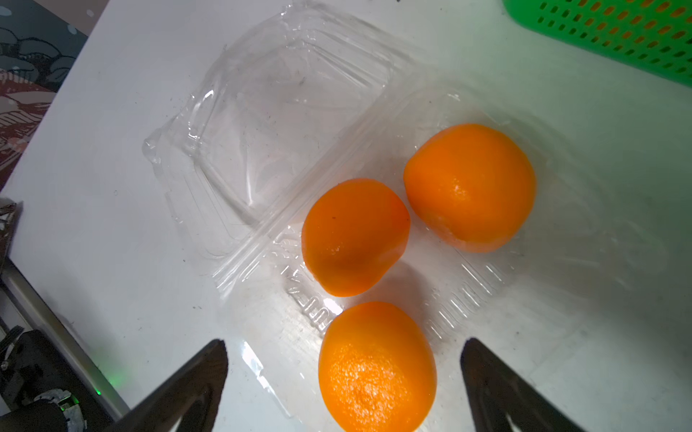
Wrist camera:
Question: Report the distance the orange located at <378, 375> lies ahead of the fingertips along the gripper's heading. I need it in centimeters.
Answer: 2.1 cm.

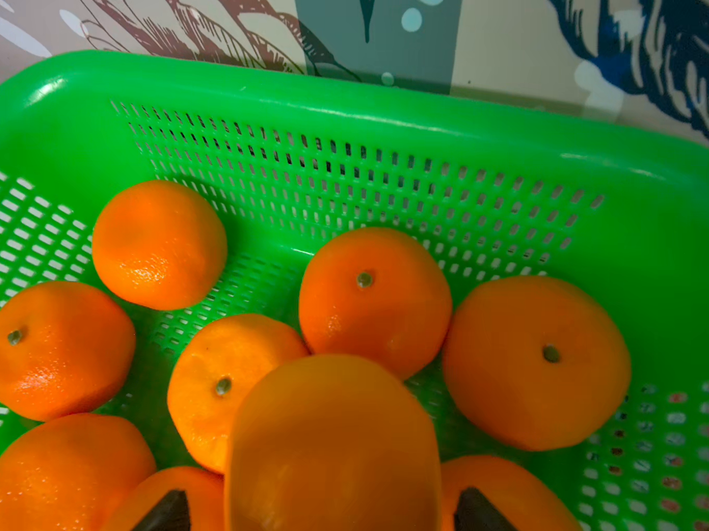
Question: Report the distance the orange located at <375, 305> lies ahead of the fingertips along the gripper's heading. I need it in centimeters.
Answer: 7.6 cm.

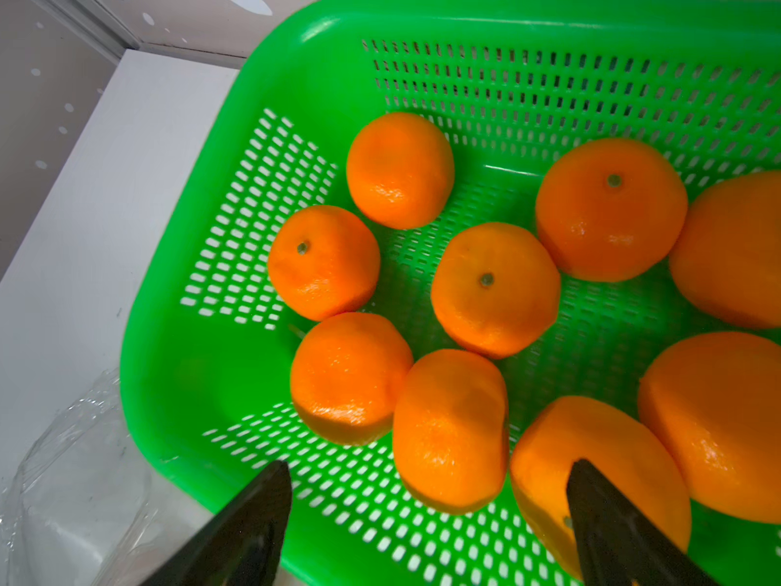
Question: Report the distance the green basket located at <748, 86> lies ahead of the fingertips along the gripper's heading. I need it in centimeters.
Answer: 11.0 cm.

